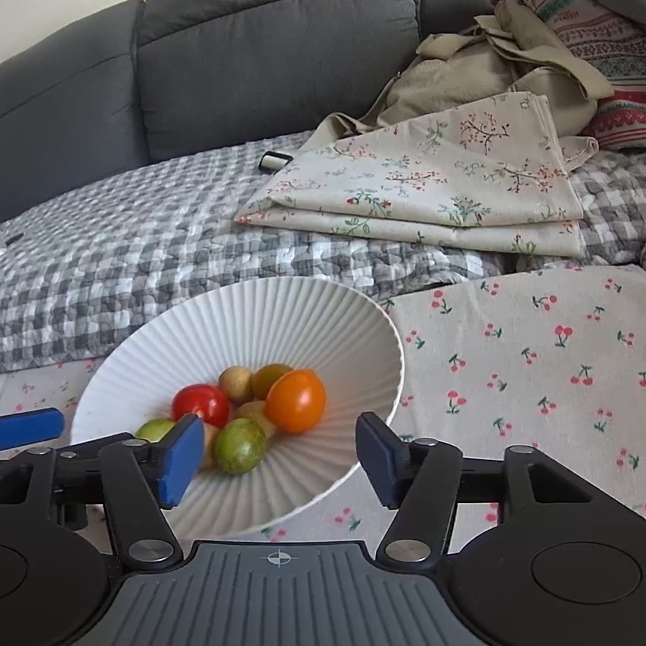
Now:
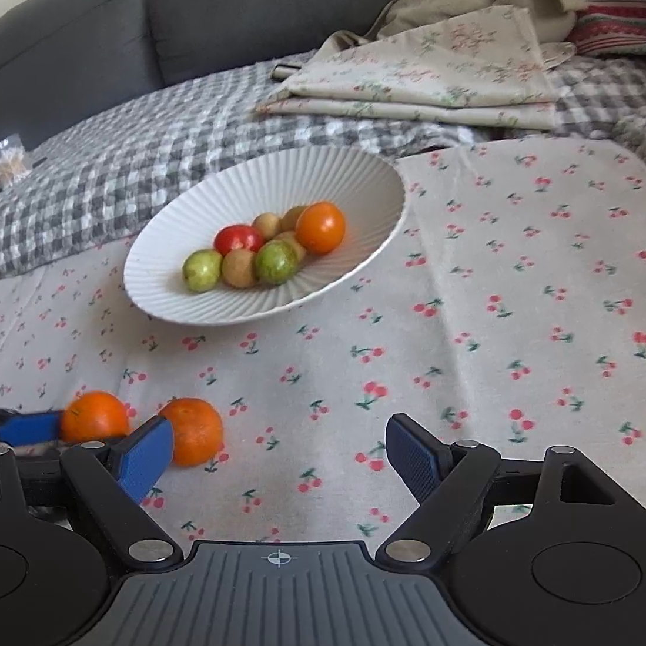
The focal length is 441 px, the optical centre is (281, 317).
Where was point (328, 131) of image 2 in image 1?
[315, 255]
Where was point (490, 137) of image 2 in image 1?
[503, 266]
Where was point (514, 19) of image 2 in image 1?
[532, 109]
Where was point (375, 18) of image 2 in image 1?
[375, 98]
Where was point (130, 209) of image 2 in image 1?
[92, 328]
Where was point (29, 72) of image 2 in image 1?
[15, 134]
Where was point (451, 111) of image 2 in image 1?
[459, 233]
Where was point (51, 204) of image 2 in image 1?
[13, 306]
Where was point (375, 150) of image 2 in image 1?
[368, 284]
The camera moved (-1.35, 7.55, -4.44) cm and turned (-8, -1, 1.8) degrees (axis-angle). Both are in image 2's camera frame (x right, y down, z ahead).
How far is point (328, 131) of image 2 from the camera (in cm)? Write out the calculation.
In image 1: (315, 255)
Lens distortion: too large to triangulate
Depth by eye ≈ 39.4 cm
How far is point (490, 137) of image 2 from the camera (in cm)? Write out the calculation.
In image 1: (503, 266)
Lens distortion: too large to triangulate
Depth by eye ≈ 35.6 cm
